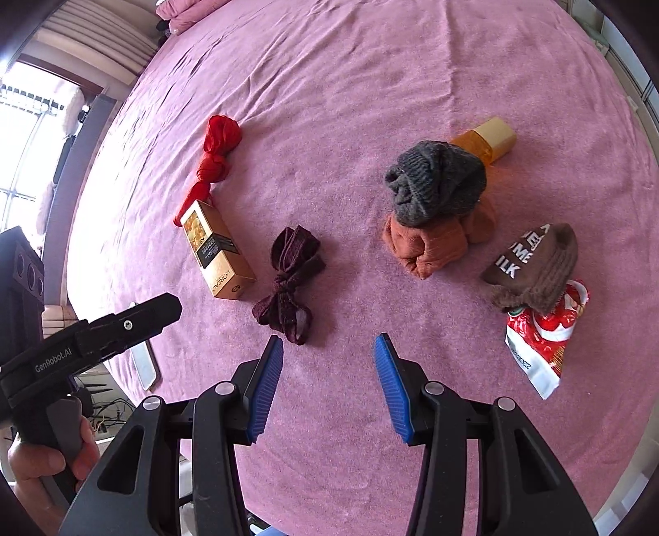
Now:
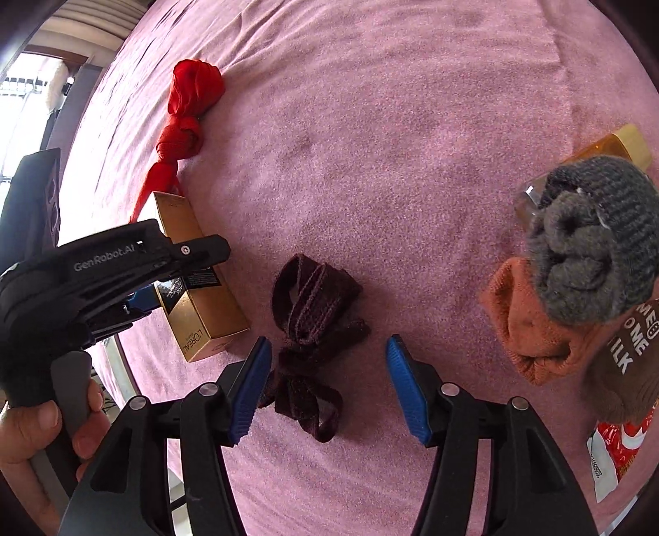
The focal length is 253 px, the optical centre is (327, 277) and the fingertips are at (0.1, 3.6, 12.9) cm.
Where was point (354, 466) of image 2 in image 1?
[322, 373]
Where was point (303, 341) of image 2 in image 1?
[287, 268]
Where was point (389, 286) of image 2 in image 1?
[335, 240]
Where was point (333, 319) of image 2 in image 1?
[303, 255]
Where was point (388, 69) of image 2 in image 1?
[338, 124]
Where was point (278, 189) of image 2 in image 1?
[276, 198]
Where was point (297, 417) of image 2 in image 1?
[282, 322]
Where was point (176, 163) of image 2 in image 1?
[209, 184]
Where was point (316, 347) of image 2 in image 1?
[295, 271]
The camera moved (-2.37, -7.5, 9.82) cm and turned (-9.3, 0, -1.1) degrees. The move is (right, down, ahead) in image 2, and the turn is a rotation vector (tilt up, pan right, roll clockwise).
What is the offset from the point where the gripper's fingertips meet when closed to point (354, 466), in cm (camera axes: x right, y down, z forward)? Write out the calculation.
In image 1: (322, 373)
Lens distortion: too large to triangulate
Depth ≈ 13.4 cm
Right of the camera ≈ 1.7 cm
Down from the camera ≈ 12.6 cm
Offset = (right, down, depth) - fingertips = (1.7, 12.6, 13.4) - (0.1, 3.6, 12.9) = (1.6, 9.0, 0.5) cm
Is that point where the fingertips would close? no
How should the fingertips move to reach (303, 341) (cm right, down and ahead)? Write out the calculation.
In image 1: (287, 268)
Lens distortion: small
Corrected for the turn = (287, 268) rotated by (9.3, 0, 1.1) degrees = (287, 225)
Disparity in y = 225 - 341 = -116 px
Pixels from centre = 225 - 277 = -52 px
Depth = (focal length · move down - pixels from centre · move ahead) / disparity = (253 · (-7.5) - (-52) · 9.82) / (-116) = (-1897.5 - (-510.64)) / (-116) = -1386.86 / (-116) = 12.0 cm
Right of the camera = (x - centre x) · depth / focal length = (303 - 327) · 12.0 / 253 = -1.1 cm
Down from the camera = (y - centre y) · depth / focal length = (341 - 277) · 12.0 / 253 = 3.0 cm
Offset = (right, down, depth) - fingertips = (-1.1, 3.0, 12.0) - (0.1, 3.6, 12.9) = (-1.2, -0.6, -0.9) cm
Is that point where the fingertips would close? yes
